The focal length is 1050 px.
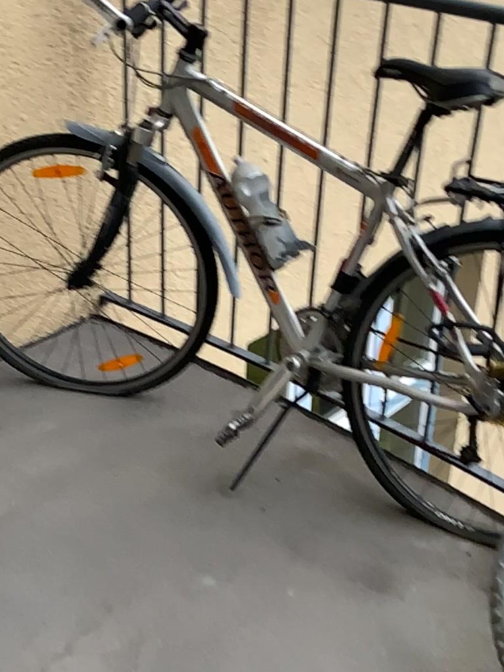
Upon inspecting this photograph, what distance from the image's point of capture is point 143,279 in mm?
3176

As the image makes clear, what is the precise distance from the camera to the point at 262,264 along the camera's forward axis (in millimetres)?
2338

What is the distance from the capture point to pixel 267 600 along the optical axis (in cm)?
201

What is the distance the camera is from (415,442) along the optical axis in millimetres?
2317

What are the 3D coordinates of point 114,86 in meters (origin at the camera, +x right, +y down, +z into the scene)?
(-0.38, -0.68, 2.89)

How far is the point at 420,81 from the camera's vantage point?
6.72 ft

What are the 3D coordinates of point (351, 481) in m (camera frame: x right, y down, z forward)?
(0.23, 0.33, 2.38)

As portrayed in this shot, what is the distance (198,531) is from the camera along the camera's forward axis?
219 cm

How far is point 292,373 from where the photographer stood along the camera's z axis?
2.33 meters

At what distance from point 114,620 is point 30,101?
4.57 ft

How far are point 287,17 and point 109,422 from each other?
1029 mm

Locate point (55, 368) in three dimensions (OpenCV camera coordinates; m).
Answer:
(-0.52, 0.08, 2.74)

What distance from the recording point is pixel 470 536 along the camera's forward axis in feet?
7.31

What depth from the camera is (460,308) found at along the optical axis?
85.4 inches
